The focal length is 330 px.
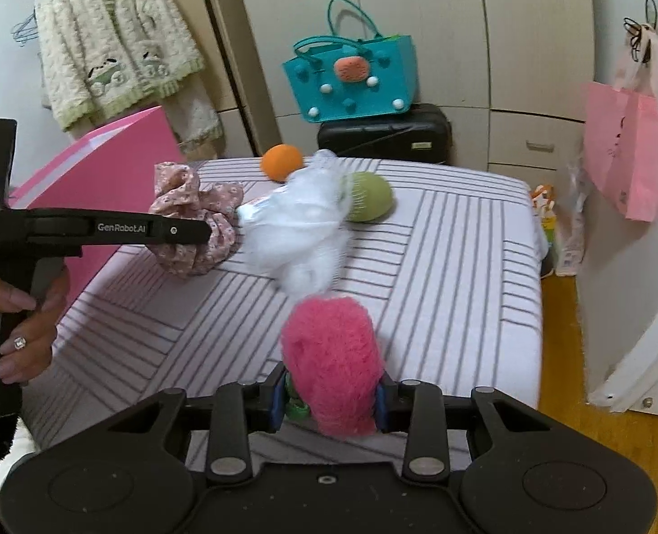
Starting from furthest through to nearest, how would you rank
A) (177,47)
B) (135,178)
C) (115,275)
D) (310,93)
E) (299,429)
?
(177,47)
(310,93)
(135,178)
(115,275)
(299,429)

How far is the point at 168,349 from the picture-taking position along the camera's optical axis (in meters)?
0.203

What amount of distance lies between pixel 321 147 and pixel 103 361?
0.781 meters

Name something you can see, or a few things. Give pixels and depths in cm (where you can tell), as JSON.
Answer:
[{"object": "green soft ball", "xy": [370, 196], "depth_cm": 24.7}, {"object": "striped bed", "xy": [444, 261], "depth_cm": 22.1}, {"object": "white mesh puff", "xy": [300, 234]}, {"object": "fluffy pink strawberry toy", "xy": [332, 351], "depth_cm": 11.0}]

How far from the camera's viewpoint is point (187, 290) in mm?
244

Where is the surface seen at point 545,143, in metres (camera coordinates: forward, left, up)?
(0.858, -0.685, 0.406)

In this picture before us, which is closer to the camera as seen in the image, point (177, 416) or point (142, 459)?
point (142, 459)

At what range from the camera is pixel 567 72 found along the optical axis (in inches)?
26.53

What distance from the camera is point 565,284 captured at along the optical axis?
0.962m

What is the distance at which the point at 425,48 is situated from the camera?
0.786 metres

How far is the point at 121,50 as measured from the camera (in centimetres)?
74.3

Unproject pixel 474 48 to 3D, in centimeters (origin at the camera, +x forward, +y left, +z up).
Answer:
(74.2, -40.7, 62.8)

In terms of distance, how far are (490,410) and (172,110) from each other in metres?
1.379

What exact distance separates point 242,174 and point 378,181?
0.197 m

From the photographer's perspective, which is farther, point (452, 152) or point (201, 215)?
point (452, 152)

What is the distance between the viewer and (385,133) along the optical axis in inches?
31.24

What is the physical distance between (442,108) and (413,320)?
0.929m

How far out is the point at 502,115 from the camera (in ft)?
2.796
